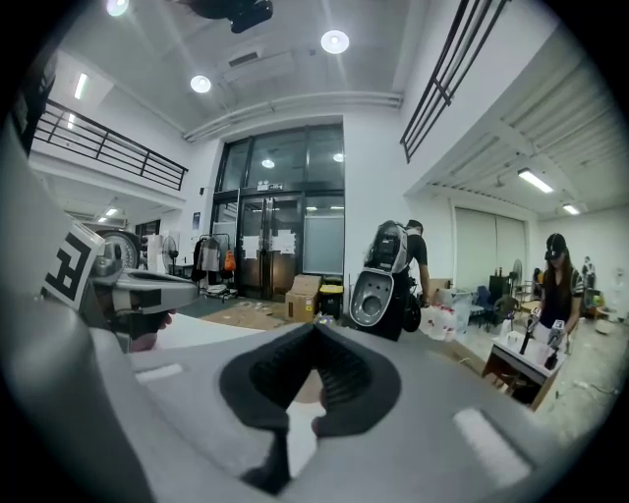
Can you tell how far the spot at <317, 155> is from the camera? Use m. Round it.
About 3.2 meters.
Now find how far the spot at <216, 199> is from the spot at <371, 233>. Use m. Round it.
About 4.0 meters.
From the camera, how far is the spot at <254, 291>? Use m. Round it.
About 3.4 meters.
